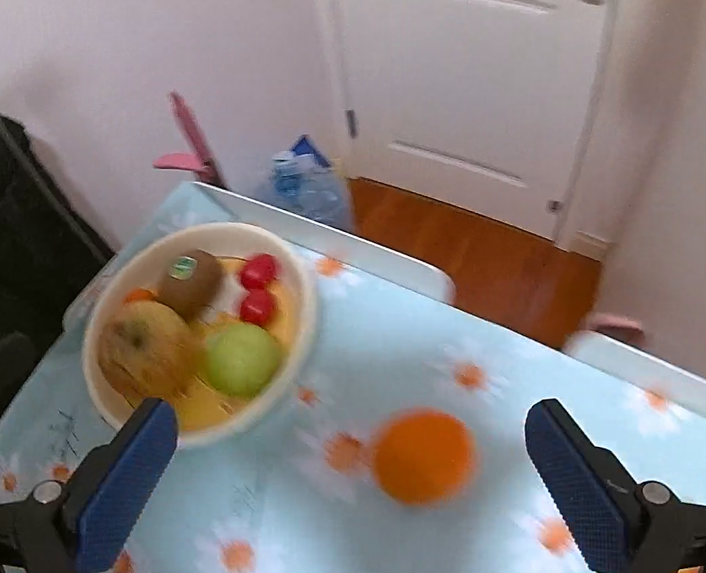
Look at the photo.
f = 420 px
[request] What's the distance to the cream fruit-filled bowl at pixel (304,325) from the camera position?
A. 28.0cm B. 43.0cm
[reply] A
[request] Which one is less deep in the scene, the spot at pixel (193,480) or the spot at pixel (430,232)?
A. the spot at pixel (193,480) B. the spot at pixel (430,232)
[reply] A
[request] Please report the distance between the lens and the spot at pixel (380,121).
A. 128.6cm B. 58.7cm
[reply] A
[request] Work out how far the spot at pixel (302,487) is from the camera's viewpoint.
A. 24.7cm B. 14.1cm
[reply] A
